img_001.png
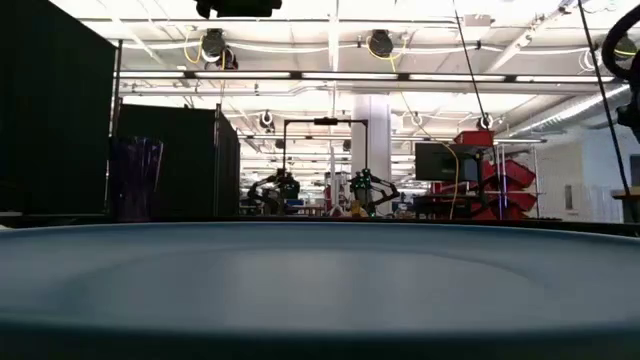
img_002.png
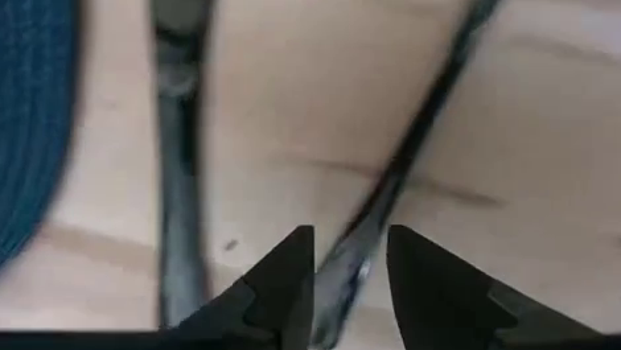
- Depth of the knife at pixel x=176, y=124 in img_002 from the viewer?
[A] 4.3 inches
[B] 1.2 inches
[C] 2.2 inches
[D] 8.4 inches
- A
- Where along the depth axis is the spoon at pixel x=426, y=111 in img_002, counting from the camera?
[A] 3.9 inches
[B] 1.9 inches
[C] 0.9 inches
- A
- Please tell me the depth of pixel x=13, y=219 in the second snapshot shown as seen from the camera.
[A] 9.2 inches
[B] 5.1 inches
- B
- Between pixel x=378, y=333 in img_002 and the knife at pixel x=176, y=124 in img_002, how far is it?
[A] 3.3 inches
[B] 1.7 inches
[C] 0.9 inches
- A
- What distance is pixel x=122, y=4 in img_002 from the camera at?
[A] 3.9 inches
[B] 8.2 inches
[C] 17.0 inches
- A
